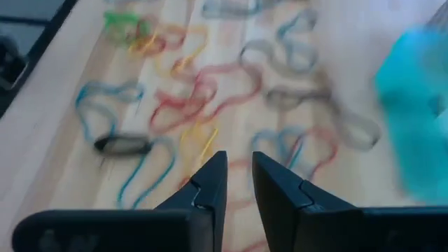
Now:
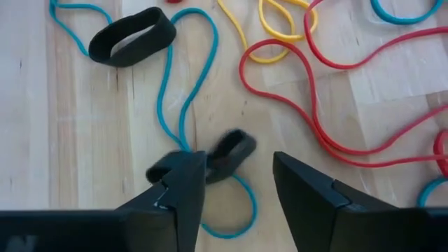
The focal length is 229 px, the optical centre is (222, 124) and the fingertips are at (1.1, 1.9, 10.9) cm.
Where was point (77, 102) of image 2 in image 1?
[65, 169]
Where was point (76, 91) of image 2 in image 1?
[69, 160]
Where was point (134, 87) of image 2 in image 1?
[111, 173]
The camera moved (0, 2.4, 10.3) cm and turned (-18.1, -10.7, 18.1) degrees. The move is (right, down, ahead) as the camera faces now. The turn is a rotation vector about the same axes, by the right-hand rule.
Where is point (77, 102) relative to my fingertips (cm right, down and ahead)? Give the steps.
In image 1: (65, 169)
Lens distortion: small
Corrected for the turn = (65, 169) rotated by (18.1, 10.7, -18.1) degrees = (133, 131)
Disparity in x = 133 − 77 = 56 px
Pixels from centre = 133 − 222 = -89 px
Depth = (focal length × move right − pixels from centre × move ahead) / disparity = (229 × 0 − (-89) × 10.3) / 56 = (0 − (-916.7)) / 56 = 916.7 / 56 = 16.4 cm
Right of the camera = (x − centre x) × depth / focal length = (77 − 222) × 16.4 / 229 = -10.4 cm
Down from the camera = (y − centre y) × depth / focal length = (102 − 124) × 16.4 / 229 = -1.6 cm
Offset = (right, down, depth) − fingertips = (-10.4, -1.6, 16.4) − (1.1, 1.9, 10.9) = (-11.5, -3.5, 5.5) cm
Is that point where the fingertips would close? no
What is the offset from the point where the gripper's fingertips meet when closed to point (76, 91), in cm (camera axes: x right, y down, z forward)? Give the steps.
In image 1: (69, 160)
Lens distortion: small
Corrected for the turn = (69, 160) rotated by (18.1, 10.7, -18.1) degrees = (133, 123)
Disparity in x = 133 − 76 = 57 px
Pixels from centre = 133 − 222 = -89 px
Depth = (focal length × move right − pixels from centre × move ahead) / disparity = (229 × 0 − (-89) × 10.3) / 57 = (0 − (-916.7)) / 57 = 916.7 / 57 = 16.1 cm
Right of the camera ≈ -10.4 cm
Down from the camera ≈ -2.4 cm
Offset = (right, down, depth) − fingertips = (-10.4, -2.4, 16.1) − (1.1, 1.9, 10.9) = (-11.5, -4.3, 5.2) cm
Is that point where the fingertips would close? no
